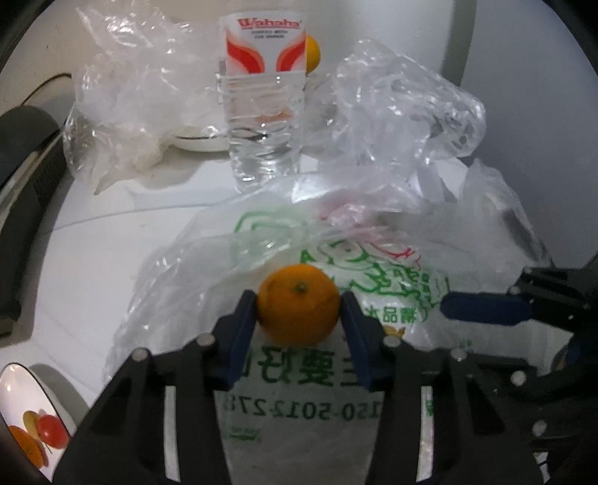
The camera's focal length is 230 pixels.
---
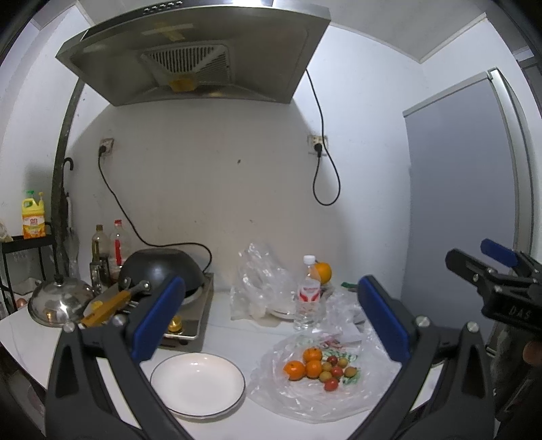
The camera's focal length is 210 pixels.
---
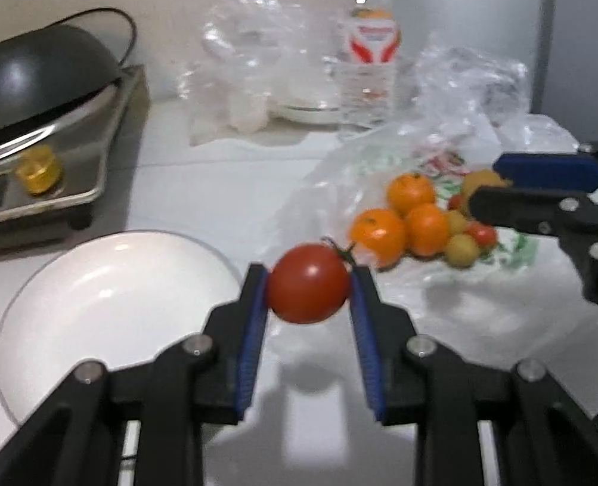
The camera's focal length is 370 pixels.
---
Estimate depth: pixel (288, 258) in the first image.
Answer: It's about 5.3 in away.
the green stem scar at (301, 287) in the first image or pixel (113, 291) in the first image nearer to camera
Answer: The green stem scar at (301, 287) in the first image is in front.
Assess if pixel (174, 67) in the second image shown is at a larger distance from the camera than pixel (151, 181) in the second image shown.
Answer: no
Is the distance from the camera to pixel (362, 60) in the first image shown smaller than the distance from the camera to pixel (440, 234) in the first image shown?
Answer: yes
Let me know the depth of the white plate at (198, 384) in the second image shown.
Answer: Estimated at 11.3 in.
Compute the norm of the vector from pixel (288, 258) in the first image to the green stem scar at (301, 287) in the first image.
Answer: My estimate is 1.3 in.
